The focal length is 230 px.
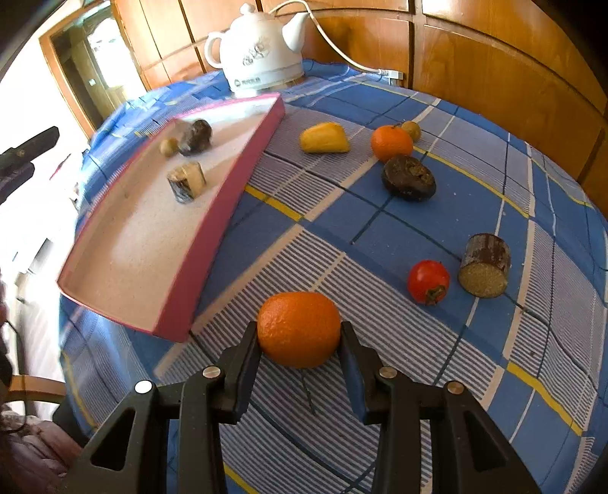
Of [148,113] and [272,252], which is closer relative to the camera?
[272,252]

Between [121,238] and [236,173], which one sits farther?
[121,238]

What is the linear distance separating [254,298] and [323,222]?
7.2 centimetres

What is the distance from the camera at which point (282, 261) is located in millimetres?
152

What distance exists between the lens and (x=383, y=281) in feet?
0.454

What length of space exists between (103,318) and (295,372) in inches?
7.20

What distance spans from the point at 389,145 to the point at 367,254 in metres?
0.105

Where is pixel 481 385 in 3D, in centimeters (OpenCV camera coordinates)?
(10.9, 7.2, 9.4)

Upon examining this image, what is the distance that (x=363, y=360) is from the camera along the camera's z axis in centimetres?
8.4

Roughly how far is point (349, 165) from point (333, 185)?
0.033 m

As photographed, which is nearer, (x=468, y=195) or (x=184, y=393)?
(x=184, y=393)

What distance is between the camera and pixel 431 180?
154 mm

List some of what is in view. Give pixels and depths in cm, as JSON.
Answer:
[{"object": "big orange", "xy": [298, 329], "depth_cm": 10.1}, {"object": "table", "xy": [380, 235], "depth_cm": 15.5}, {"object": "pink tray", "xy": [228, 190], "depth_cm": 16.3}]

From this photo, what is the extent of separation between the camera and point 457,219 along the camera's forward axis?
15.5cm

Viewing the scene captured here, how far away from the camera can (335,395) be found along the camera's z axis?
10.8cm

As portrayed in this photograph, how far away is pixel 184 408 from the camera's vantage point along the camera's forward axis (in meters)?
0.055

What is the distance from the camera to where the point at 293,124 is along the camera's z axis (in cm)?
24.3

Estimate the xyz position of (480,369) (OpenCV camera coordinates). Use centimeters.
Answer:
(11.0, 6.3, 9.9)
